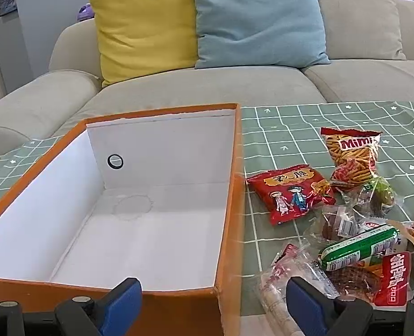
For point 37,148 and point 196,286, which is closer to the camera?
point 196,286

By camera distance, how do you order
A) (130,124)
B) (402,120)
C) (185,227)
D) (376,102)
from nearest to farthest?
(185,227)
(130,124)
(402,120)
(376,102)

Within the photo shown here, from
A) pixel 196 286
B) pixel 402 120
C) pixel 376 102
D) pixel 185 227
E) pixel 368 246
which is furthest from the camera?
pixel 376 102

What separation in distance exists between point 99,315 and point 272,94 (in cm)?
77.0

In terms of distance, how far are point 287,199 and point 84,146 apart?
10.88 inches

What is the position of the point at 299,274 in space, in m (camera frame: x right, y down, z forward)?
(0.079, 0.091, 0.271)

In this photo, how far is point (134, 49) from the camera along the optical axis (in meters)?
1.156

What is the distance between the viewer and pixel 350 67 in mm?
962

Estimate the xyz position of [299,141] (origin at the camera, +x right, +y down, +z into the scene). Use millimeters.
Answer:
(162, -48, 572)

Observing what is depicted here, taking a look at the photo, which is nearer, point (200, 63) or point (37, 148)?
point (37, 148)

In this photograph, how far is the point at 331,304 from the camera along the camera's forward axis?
9.7 centimetres

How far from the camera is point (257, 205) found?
41.6 centimetres

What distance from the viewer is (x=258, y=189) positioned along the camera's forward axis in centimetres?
41.8

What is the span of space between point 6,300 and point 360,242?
0.946 ft

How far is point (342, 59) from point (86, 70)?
0.992m

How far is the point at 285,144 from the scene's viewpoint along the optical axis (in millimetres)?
565

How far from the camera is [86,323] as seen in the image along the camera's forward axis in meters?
0.079

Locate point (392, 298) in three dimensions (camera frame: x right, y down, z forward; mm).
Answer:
(150, 101, 224)

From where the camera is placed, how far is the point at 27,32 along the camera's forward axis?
4.769 ft

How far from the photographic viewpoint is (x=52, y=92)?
1015 mm

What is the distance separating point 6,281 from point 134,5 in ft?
3.815

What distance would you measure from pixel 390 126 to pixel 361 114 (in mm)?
79

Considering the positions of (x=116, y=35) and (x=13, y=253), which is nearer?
(x=13, y=253)
